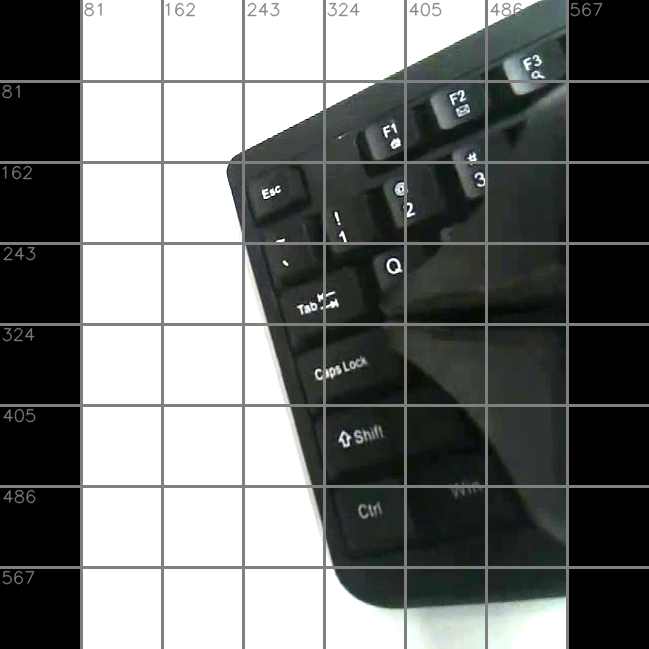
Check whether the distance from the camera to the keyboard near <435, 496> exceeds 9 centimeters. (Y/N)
Y
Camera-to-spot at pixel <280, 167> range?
15.2 centimeters
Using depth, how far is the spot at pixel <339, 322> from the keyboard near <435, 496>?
5.1 centimeters
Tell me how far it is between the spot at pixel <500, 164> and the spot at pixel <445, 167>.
1.3 centimeters
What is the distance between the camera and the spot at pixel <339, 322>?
13.8 centimeters
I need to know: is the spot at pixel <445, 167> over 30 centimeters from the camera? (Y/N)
N
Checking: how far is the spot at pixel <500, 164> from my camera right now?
12.7 centimeters
